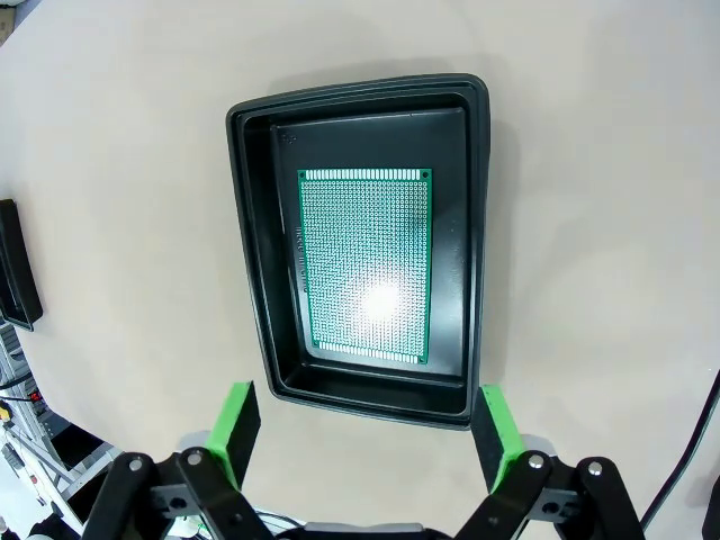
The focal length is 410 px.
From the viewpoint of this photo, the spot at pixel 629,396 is 8.2 inches away.
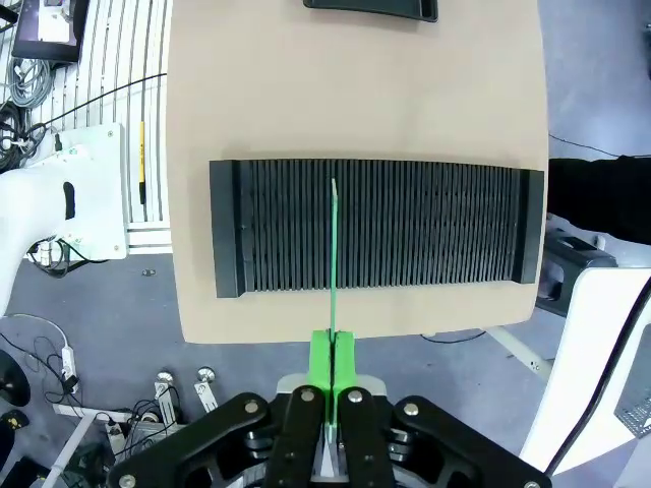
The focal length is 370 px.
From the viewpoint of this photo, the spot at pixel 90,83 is 20.8 inches away.
